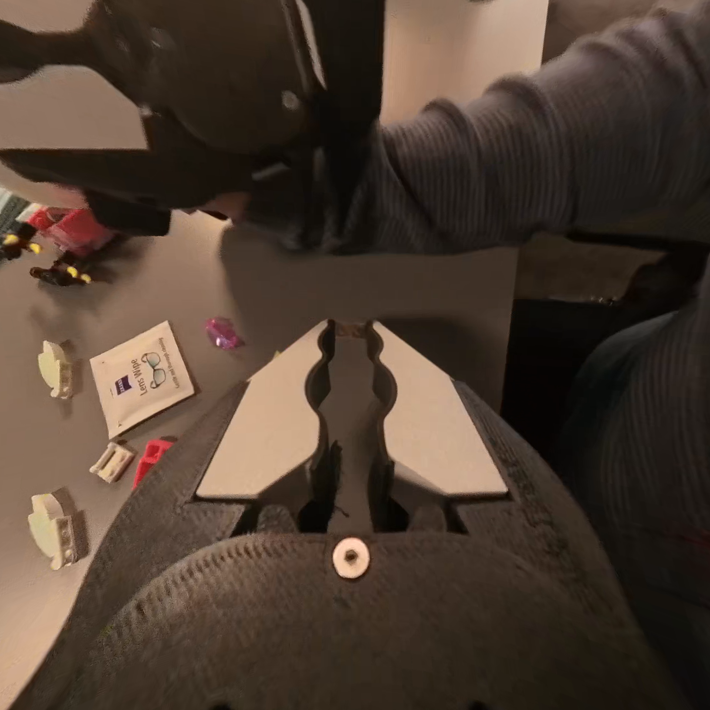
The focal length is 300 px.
1. Is the spot at (616, 291) more distant from the camera than 20 in?
Yes
2. Estimate the distance from the camera to the spot at (284, 26). Reply in plain English.
That's 4.2 in.
3. How far from the camera would you say the spot at (97, 9) is? Reply in plain English.
The spot at (97, 9) sits about 3.7 in away.
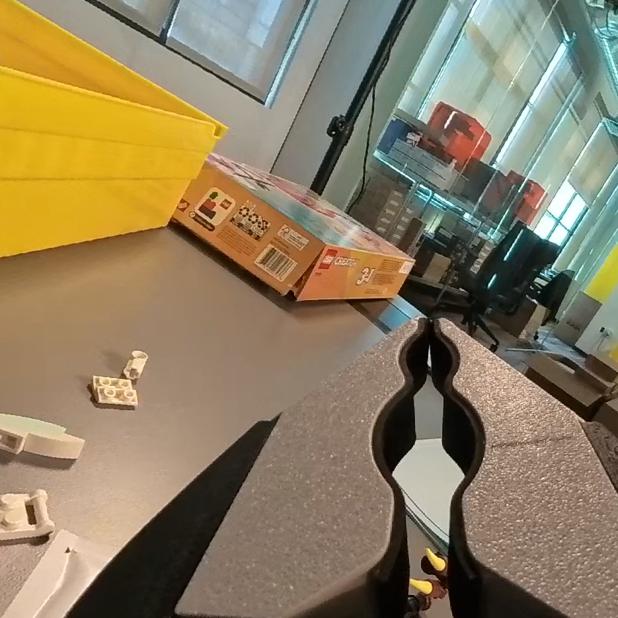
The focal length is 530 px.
4. Is the spot at (331, 393) more distant from the camera than 9 in?
No
5. Estimate the distance from the camera to the spot at (28, 474). Reply in plain English.
That's 8.0 in.
6. How far from the camera would you say the spot at (362, 31) is? Reply in plain English.
The spot at (362, 31) sits about 139.5 in away.
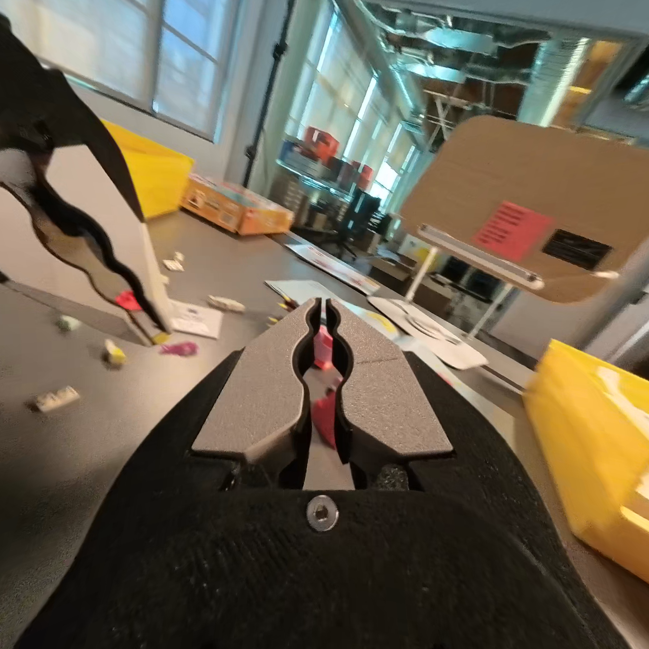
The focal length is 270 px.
7. Is the spot at (606, 339) more distant from the camera than 270 in?
No
8. Estimate the distance from the camera to the spot at (167, 9). Reply in plain English.
That's 91.1 in.
9. How far from the camera would you say the spot at (503, 230) is? Reply in plain English.
The spot at (503, 230) sits about 17.6 in away.
